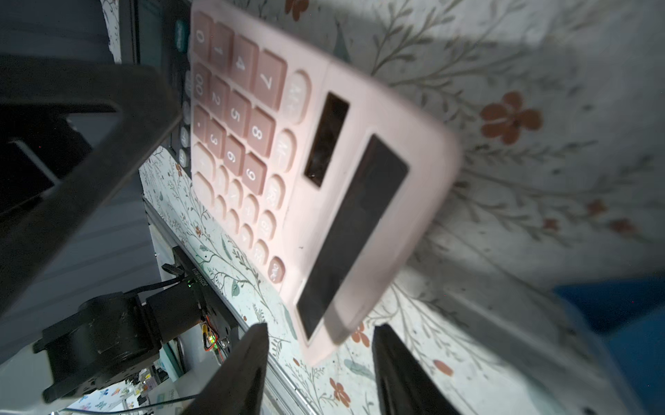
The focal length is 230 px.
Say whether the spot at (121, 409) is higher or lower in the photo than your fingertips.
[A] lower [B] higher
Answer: [A]
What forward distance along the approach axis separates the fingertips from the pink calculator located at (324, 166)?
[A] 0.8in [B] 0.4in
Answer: [A]
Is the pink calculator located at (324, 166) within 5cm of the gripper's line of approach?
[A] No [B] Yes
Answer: [A]
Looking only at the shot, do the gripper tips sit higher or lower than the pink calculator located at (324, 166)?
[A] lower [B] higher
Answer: [A]
